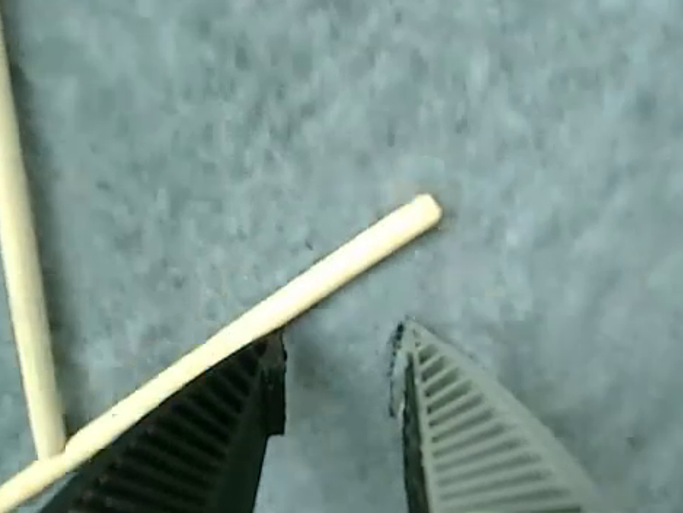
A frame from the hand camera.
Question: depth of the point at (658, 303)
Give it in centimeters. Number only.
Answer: 12

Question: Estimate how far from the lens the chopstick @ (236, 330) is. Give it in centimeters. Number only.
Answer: 12

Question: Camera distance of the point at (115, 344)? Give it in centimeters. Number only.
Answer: 12

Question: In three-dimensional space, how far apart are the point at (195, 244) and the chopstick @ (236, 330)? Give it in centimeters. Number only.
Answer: 2

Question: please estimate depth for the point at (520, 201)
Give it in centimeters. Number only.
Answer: 11

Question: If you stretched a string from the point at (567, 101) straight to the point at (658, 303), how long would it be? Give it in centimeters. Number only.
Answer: 4

